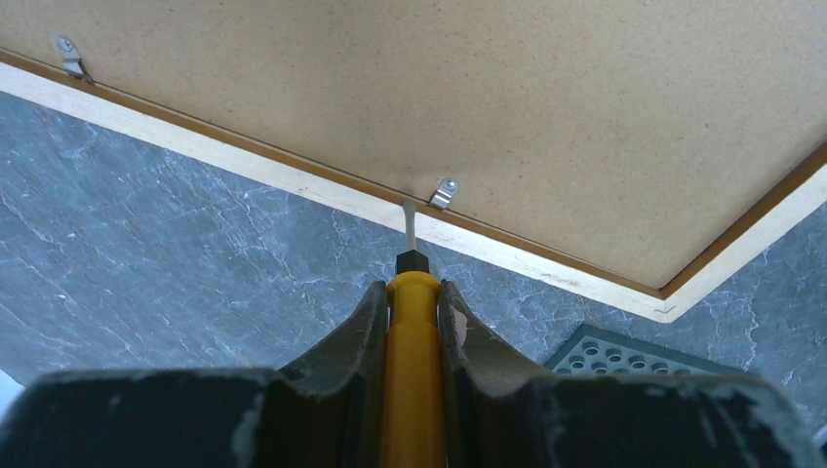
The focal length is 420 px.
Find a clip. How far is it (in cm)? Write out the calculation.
Position in the image: (446, 191)
Edges: (436, 207), (452, 179)
Size in pixels = sqrt((452 - 436)**2 + (207 - 179)**2) = 32 px
Real size ~ 1.6 cm
Distance from the camera = focal length * real size / size in pixels = 420 * 1.6 / 32 = 21.0 cm
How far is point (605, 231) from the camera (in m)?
0.202
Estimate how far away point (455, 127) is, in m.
0.177
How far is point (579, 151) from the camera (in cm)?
17.7
